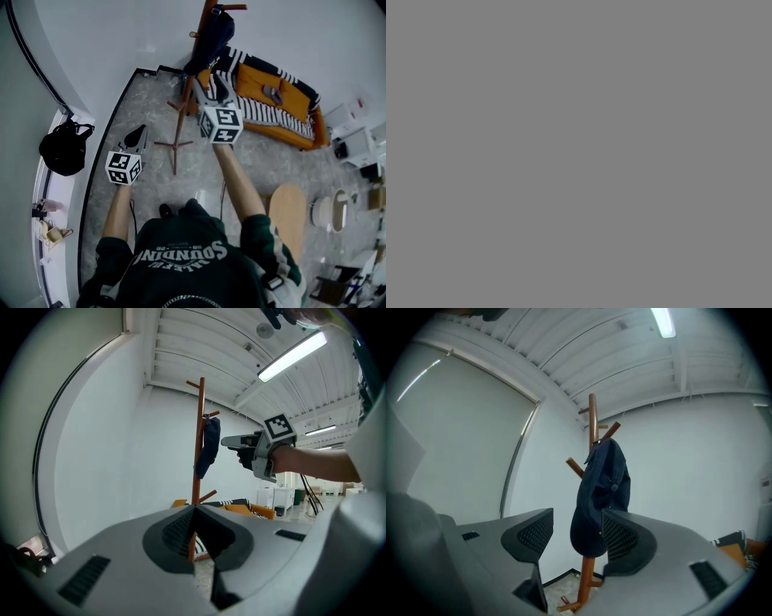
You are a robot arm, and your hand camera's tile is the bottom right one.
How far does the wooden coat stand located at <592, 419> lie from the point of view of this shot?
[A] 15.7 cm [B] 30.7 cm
[B]

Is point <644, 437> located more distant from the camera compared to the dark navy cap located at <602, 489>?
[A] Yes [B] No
[A]

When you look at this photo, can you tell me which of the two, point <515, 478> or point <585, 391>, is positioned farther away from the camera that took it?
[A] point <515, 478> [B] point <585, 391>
[B]

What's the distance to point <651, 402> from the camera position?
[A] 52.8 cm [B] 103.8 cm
[B]

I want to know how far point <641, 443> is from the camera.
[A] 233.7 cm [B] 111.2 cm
[B]

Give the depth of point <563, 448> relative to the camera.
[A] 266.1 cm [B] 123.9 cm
[B]

